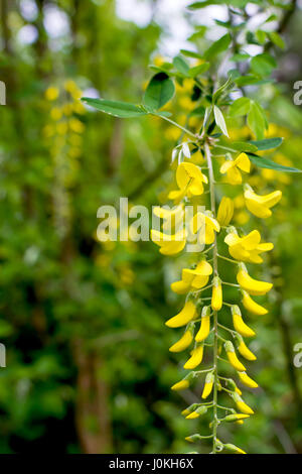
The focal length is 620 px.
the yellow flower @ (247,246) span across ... 0.6 inches.
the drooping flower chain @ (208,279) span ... 5.9 inches.
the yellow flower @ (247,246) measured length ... 0.9 inches.
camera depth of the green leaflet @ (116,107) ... 12.5 inches.
